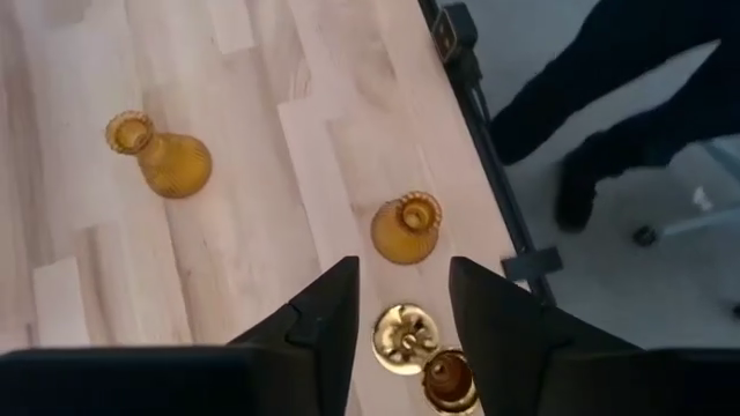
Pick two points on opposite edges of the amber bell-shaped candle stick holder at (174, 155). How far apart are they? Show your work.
Real size ≈ 10.0 cm
Edge pixels: (124, 113), (200, 189)
Apparent size = √((200 - 124)² + (189 - 113)²) = 107 px
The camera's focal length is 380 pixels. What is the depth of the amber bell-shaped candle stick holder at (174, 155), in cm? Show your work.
Depth = focal length × real size / apparent size = 380 × 10.0 / 107 = 35.5 cm
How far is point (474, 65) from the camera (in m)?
0.397
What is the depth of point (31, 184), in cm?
38.6
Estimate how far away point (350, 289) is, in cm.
8.6
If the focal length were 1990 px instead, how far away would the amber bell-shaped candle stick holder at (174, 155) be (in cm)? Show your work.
Depth = focal length × real size / apparent size = 1990 × 10.0 / 107 = 186.0 cm
